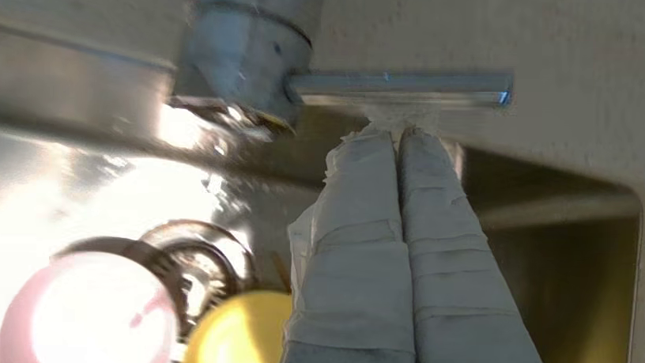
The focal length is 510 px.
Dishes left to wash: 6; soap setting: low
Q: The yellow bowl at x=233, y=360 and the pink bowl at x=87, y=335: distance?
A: Roughly 115 mm.
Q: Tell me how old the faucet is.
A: Can't tell from the photo.
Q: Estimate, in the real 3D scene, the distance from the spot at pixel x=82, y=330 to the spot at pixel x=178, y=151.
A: It's about 158 mm.
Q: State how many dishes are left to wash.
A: 6 dishes
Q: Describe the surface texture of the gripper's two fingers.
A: They look wrapped in whitish tape with creases and overlapping bands.
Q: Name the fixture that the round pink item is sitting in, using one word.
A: Sink
